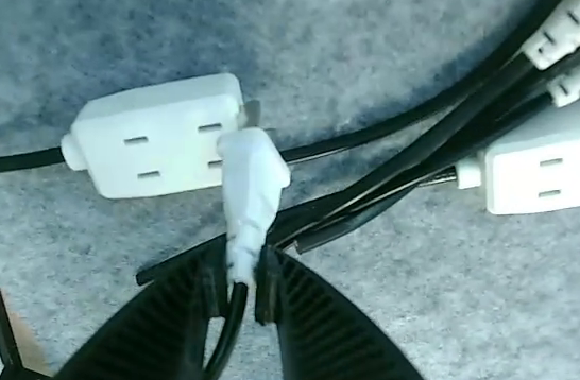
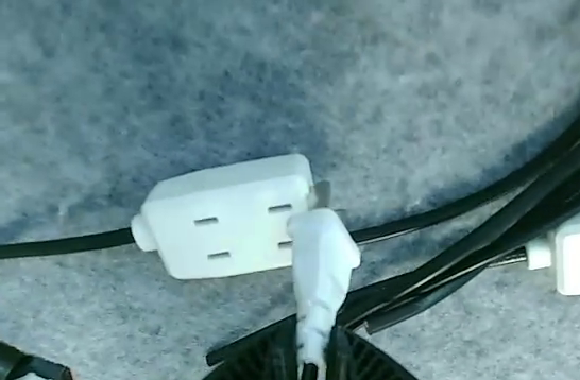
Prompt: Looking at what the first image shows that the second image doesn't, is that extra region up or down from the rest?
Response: down

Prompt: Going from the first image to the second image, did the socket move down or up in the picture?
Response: down

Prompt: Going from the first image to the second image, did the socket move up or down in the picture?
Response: down

